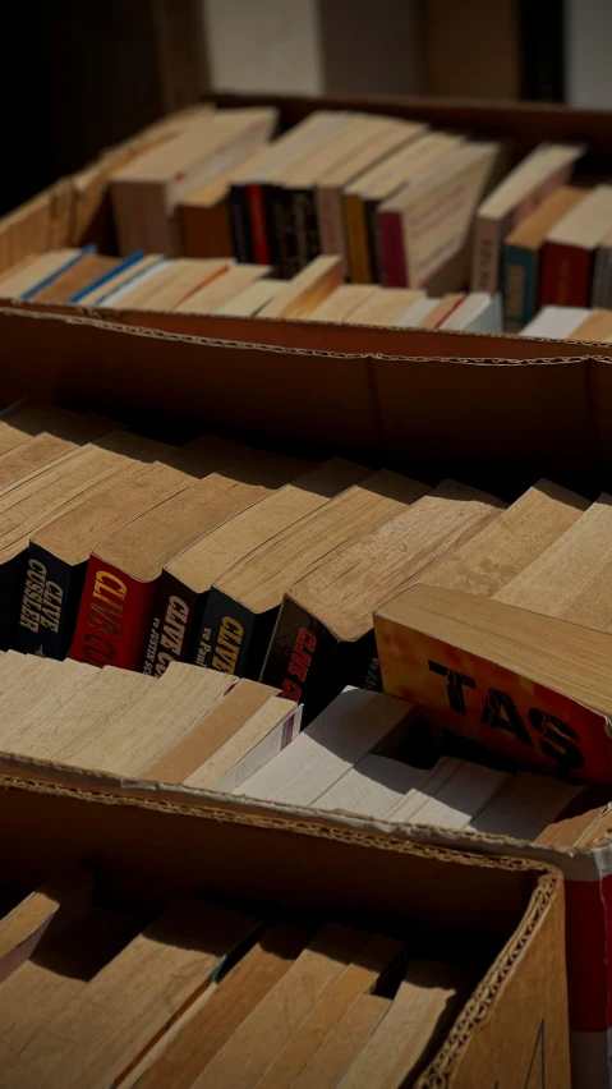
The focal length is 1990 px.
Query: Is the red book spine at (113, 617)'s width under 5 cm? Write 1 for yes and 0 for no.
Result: 1
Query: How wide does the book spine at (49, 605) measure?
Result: I'd put it at 3.0 cm.
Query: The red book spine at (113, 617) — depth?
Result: Close to 101.5 cm.
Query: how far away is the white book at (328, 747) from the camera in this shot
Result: About 88.8 cm.
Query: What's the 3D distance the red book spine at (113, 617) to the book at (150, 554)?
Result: About 3.8 cm.
